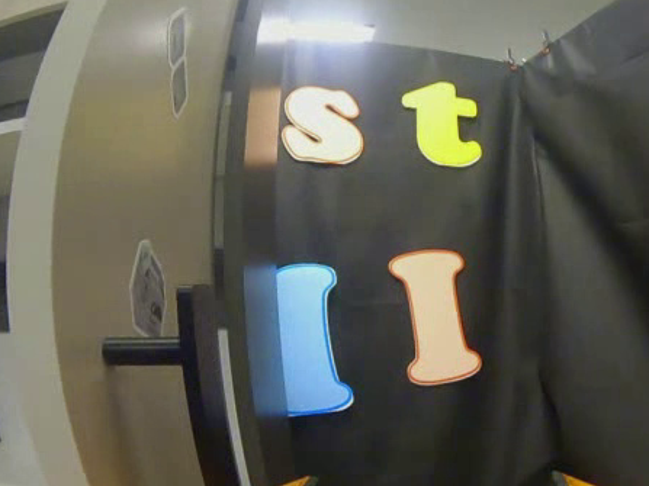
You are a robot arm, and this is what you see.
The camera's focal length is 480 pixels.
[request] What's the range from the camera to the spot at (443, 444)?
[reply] around 861 mm
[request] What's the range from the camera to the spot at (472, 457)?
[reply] around 874 mm
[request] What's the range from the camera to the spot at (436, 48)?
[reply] around 1209 mm
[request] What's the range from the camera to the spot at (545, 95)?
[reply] around 998 mm
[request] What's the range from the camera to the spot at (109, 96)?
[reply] around 143 mm
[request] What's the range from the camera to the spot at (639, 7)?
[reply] around 676 mm
